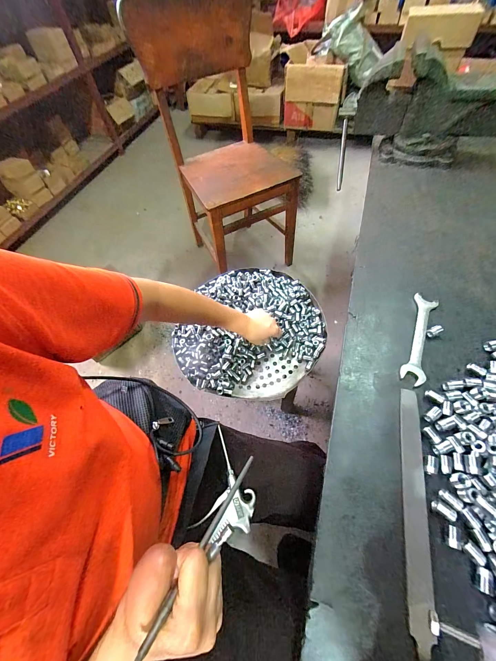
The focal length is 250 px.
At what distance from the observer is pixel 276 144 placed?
2046 mm

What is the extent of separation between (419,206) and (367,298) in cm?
31.3

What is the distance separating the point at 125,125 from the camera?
2.139 metres

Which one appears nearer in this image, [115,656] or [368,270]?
[115,656]

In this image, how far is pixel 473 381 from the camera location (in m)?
0.361

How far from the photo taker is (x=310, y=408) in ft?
3.069

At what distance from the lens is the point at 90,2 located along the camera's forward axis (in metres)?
1.511

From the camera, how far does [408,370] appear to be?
1.244 feet

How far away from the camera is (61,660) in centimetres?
19.6

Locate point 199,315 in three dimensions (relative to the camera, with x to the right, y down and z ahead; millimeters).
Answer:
(-87, -26, 460)

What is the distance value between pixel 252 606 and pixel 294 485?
160mm

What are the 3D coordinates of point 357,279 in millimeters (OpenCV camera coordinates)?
(210, -98, 490)

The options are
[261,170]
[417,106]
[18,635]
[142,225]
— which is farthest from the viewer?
[142,225]

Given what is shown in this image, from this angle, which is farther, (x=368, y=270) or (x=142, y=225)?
(x=142, y=225)

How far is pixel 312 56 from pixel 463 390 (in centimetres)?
223.2

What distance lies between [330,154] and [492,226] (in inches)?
61.46

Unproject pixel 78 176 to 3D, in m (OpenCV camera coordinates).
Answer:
(-1.212, -1.104, 1.819)

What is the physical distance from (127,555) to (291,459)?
286 millimetres

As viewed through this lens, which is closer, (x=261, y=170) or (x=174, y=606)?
(x=174, y=606)

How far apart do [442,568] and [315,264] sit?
4.140 feet

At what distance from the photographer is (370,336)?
1.381ft

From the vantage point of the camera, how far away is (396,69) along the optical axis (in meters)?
0.553

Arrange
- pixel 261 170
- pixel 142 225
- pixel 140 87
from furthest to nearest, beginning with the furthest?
pixel 140 87, pixel 142 225, pixel 261 170
